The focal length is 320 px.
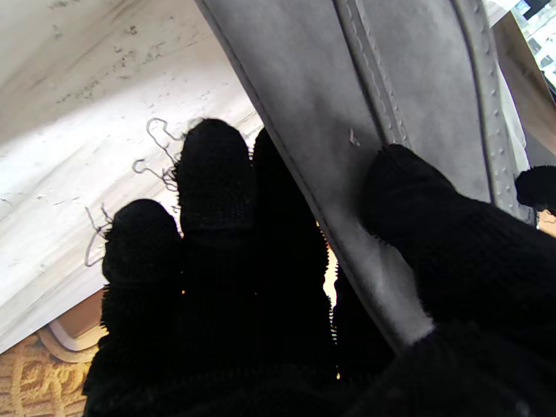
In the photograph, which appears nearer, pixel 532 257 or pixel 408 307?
pixel 532 257

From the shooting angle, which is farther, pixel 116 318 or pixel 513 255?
pixel 116 318

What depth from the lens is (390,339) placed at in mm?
96

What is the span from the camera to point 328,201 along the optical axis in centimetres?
9.5

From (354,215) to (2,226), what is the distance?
0.202 meters

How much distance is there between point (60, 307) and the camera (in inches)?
16.65

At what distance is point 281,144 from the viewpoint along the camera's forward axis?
0.305 feet

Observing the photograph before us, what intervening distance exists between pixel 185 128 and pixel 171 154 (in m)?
0.028

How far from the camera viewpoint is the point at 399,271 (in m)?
0.099

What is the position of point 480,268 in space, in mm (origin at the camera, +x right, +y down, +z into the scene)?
(38, 11, 59)

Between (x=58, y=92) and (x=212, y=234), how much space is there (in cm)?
10.2

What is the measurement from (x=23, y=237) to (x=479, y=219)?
0.832ft

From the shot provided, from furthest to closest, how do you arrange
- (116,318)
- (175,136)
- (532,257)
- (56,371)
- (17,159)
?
(56,371), (175,136), (17,159), (116,318), (532,257)

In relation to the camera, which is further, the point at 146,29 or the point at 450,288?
the point at 146,29

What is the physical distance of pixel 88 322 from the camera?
1.504ft

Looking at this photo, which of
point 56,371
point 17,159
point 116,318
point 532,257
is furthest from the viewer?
point 56,371

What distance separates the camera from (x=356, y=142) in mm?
102

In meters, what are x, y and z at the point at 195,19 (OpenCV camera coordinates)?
(-0.037, -0.086, 0.147)

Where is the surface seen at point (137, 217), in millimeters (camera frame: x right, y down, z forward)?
(-38, 2, 88)

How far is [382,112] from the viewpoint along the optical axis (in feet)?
0.359

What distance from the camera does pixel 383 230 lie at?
0.279 ft
